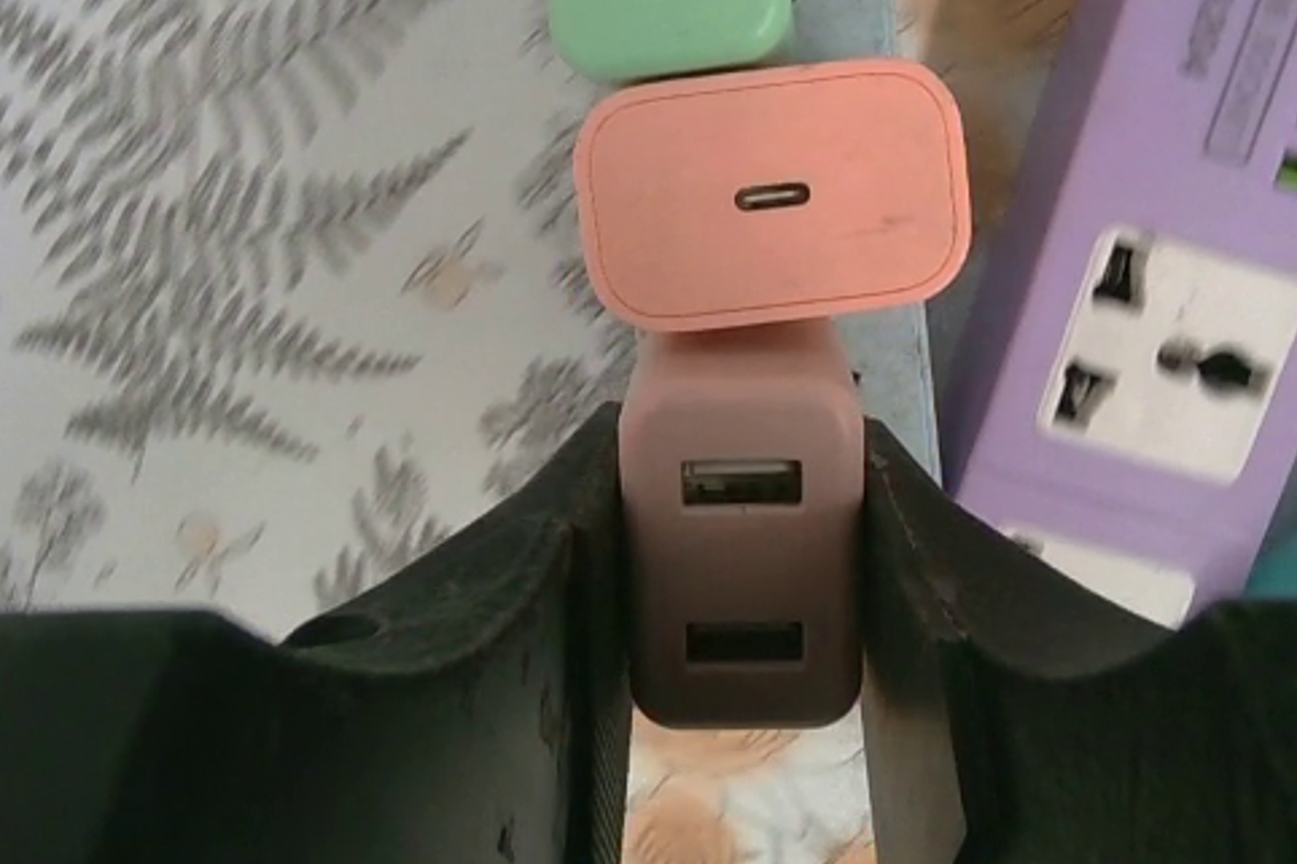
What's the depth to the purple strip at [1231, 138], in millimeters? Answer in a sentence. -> In this image, the depth of the purple strip at [1231, 138] is roughly 156 mm.
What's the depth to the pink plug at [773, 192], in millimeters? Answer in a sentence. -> In this image, the depth of the pink plug at [773, 192] is roughly 115 mm.
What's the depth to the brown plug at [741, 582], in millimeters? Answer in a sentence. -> In this image, the depth of the brown plug at [741, 582] is roughly 112 mm.
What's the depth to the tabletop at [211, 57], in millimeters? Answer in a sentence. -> In this image, the depth of the tabletop at [211, 57] is roughly 191 mm.
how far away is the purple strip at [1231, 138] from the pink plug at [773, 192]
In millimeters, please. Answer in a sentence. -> The distance of the pink plug at [773, 192] from the purple strip at [1231, 138] is about 82 mm.
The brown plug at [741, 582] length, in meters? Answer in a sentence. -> The actual length of the brown plug at [741, 582] is close to 0.044 m.
